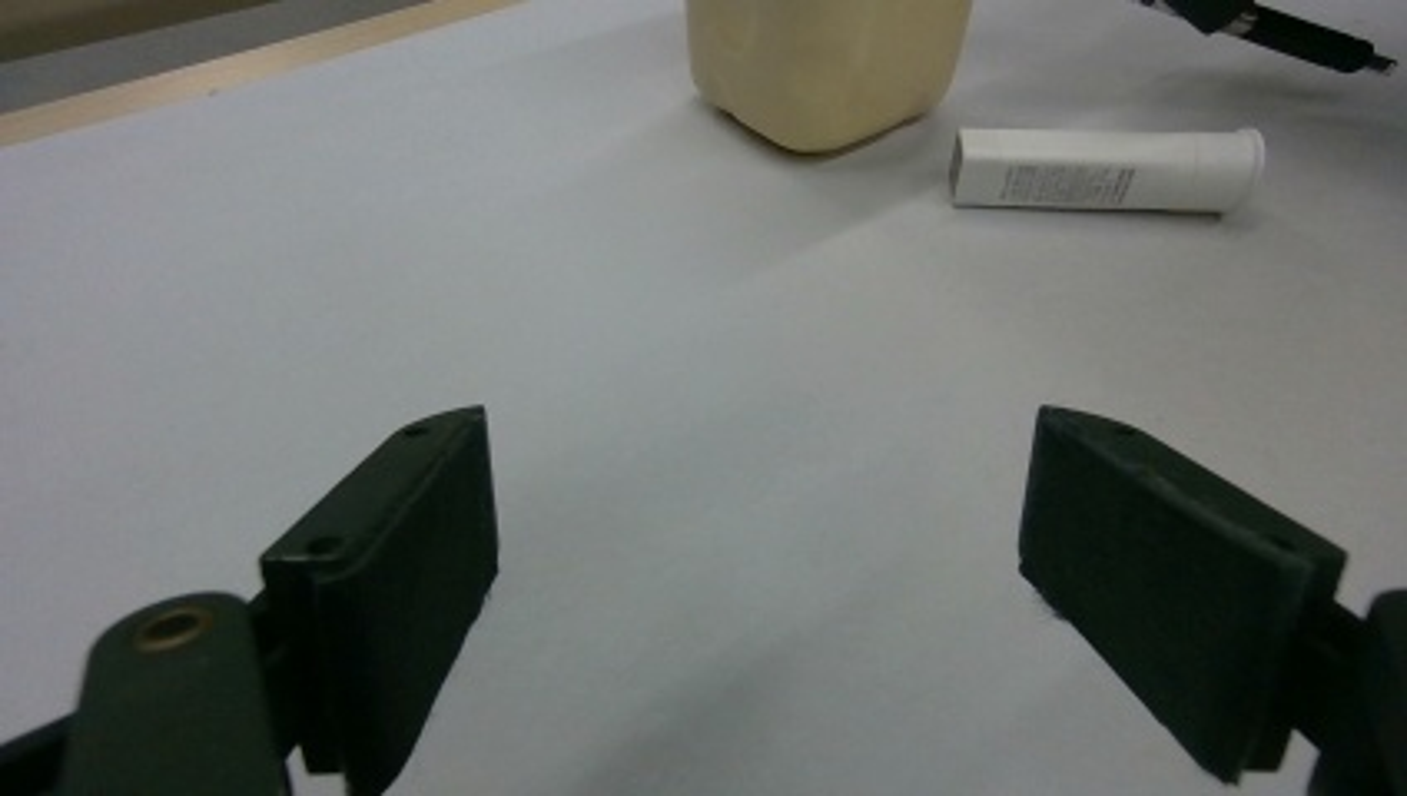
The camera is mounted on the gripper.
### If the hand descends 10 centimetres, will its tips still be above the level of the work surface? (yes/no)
No.

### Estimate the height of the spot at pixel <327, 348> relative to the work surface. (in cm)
0.0 centimetres.

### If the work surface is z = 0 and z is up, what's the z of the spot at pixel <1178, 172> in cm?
1.8 centimetres.

